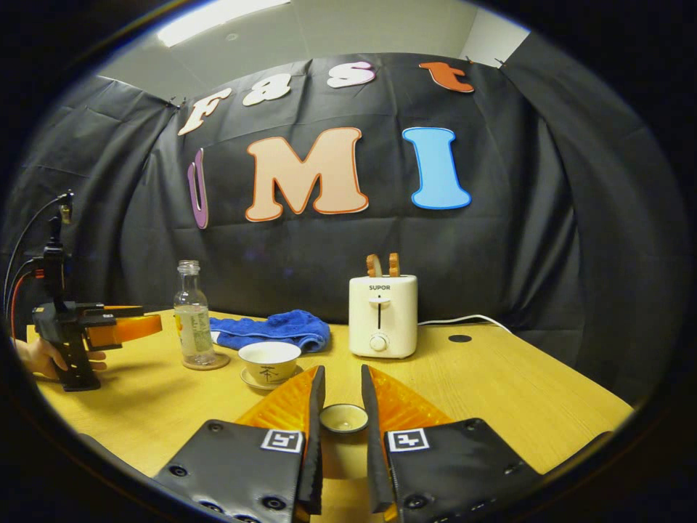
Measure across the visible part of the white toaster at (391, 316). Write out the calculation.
Physical size ≈ 12.5 cm
Edge pixels: (348, 316), (417, 316)
Size in the image = 417 − 348 = 69 px
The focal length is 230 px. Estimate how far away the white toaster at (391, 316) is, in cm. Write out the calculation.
Depth = focal length × physical size ÷ size in the image = 230 × 12.5 ÷ 69 = 41.7 cm
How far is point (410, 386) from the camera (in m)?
0.29
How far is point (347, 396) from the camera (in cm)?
27.0
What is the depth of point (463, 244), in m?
0.55
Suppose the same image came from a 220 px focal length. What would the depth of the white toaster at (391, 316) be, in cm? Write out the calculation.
Depth = focal length × physical size ÷ size in the image = 220 × 12.5 ÷ 69 = 39.9 cm
